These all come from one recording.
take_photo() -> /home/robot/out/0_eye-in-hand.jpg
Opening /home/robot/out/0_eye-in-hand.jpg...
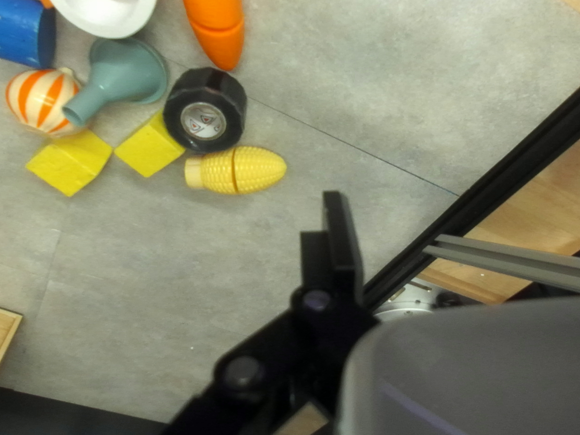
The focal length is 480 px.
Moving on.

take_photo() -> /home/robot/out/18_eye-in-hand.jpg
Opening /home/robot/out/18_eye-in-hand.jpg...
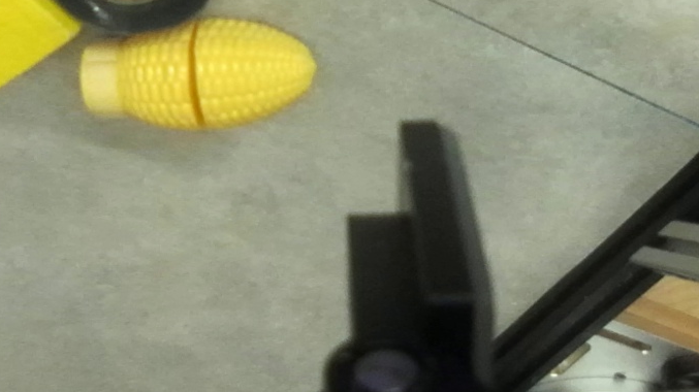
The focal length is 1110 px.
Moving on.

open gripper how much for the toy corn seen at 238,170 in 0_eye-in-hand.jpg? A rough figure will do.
0.04 m.

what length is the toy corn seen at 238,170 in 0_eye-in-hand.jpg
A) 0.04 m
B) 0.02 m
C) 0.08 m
C)

